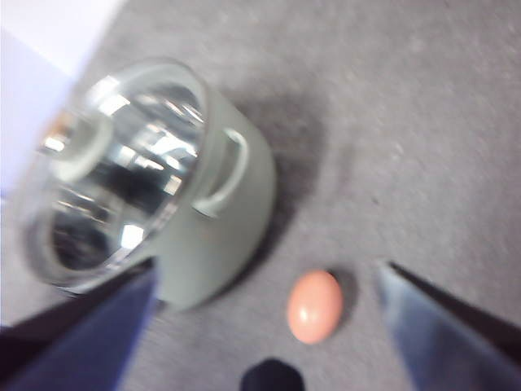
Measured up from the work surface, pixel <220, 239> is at 0.076 metres.
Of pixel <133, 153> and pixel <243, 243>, pixel <133, 153> is higher.
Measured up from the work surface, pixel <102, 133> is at 0.165 metres.
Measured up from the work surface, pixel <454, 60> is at 0.000 metres.
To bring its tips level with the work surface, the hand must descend 0.202 metres.
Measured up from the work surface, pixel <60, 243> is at 0.118 metres.
